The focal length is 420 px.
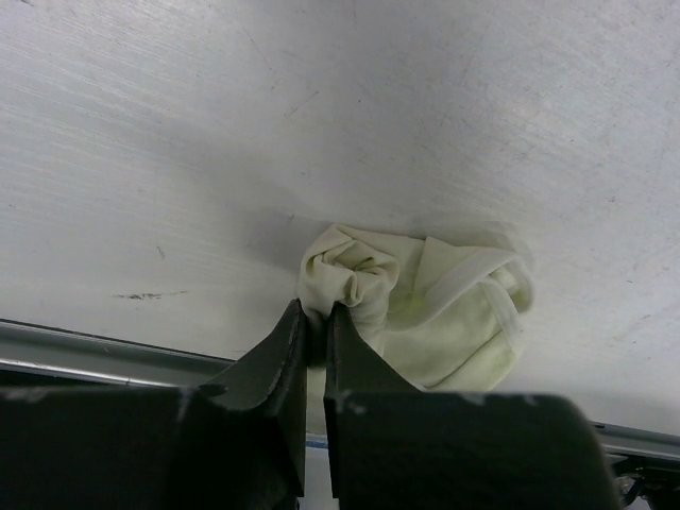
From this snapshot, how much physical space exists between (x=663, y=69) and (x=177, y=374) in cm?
22.9

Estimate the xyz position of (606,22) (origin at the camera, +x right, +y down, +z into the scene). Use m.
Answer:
(0.061, -0.054, 0.094)

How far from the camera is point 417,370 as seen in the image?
0.624 feet

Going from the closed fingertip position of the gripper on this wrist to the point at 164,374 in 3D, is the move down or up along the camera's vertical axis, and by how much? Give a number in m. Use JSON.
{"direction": "down", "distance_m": 0.043}

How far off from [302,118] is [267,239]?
0.155 ft

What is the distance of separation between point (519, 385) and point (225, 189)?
20.4cm

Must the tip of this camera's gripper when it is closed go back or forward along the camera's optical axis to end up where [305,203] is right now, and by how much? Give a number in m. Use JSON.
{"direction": "back", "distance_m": 0.019}

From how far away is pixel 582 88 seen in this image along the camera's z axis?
0.10 metres

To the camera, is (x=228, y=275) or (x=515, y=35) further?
(x=228, y=275)

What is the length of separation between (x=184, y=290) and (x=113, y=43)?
0.09 metres

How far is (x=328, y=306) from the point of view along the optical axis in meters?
0.14

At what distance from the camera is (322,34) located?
0.305 feet

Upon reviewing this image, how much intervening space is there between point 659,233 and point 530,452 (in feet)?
0.52

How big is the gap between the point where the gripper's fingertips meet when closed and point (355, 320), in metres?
0.01

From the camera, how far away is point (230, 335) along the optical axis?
18.7 centimetres

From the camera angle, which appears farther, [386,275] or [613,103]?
[386,275]

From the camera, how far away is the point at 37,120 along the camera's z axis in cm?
10.6

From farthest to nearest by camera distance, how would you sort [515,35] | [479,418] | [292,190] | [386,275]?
[386,275] → [292,190] → [515,35] → [479,418]

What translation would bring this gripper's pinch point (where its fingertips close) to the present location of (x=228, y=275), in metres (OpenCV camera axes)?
(-0.035, -0.011, 0.006)

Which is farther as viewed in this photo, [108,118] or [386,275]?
[386,275]

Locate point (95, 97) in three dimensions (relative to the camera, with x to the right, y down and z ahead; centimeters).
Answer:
(-6.0, -4.0, 10.2)

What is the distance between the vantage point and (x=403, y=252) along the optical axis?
5.81 inches

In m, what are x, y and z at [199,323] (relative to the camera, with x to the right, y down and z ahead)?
(-0.059, 0.027, 0.179)

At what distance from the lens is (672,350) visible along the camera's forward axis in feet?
0.71

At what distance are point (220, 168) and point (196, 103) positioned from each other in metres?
0.02

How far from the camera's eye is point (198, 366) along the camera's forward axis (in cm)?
21.4

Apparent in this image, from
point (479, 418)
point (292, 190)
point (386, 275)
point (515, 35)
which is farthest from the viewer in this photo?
point (386, 275)
